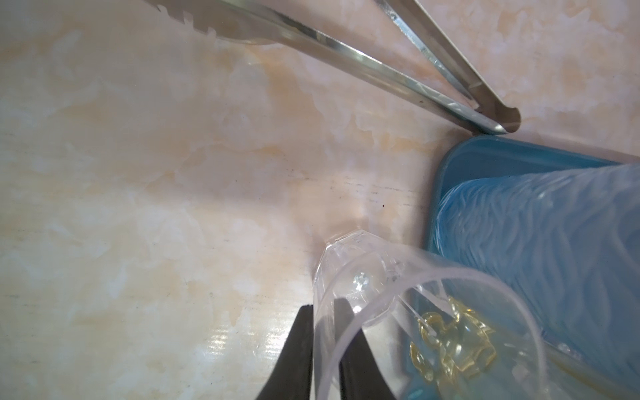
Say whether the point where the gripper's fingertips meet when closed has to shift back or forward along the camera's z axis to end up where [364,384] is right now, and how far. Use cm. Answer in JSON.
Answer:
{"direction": "back", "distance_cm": 3.8}

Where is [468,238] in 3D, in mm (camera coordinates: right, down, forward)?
(88, 26, 135)

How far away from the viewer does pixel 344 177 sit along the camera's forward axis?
0.503 ft

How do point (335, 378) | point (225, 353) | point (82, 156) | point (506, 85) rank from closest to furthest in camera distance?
point (335, 378)
point (82, 156)
point (225, 353)
point (506, 85)

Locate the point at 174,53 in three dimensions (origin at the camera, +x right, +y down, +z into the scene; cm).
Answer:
(-8.7, -7.6, 13.1)

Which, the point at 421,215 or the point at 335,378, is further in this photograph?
the point at 421,215

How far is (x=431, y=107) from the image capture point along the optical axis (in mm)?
161

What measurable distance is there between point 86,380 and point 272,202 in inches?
5.80

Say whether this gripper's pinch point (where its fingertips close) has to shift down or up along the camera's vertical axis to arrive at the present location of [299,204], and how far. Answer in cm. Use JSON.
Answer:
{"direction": "up", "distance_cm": 4.3}

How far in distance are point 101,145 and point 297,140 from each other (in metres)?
0.112

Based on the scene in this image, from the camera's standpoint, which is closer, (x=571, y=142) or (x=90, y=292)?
(x=90, y=292)

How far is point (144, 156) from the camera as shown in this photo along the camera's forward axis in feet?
0.433

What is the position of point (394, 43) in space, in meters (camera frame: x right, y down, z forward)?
(0.048, -0.094, 0.152)

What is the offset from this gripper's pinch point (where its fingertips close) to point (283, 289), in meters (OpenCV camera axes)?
(-0.027, 0.011, 0.056)

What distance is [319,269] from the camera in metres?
0.154

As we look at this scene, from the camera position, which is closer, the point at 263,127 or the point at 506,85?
the point at 263,127

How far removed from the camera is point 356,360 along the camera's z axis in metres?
0.065

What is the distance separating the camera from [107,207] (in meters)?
0.130

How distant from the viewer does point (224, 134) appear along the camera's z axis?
139mm

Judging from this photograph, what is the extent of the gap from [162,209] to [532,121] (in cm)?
27.4

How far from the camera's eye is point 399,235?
163mm

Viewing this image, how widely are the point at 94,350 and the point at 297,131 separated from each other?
0.570ft

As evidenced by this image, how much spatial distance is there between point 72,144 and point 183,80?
69 millimetres

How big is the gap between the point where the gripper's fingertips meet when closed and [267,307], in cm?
6.9

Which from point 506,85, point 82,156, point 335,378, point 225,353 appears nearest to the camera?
point 335,378

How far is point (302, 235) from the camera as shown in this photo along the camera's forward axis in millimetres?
151

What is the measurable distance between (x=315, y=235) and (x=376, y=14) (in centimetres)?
14.4
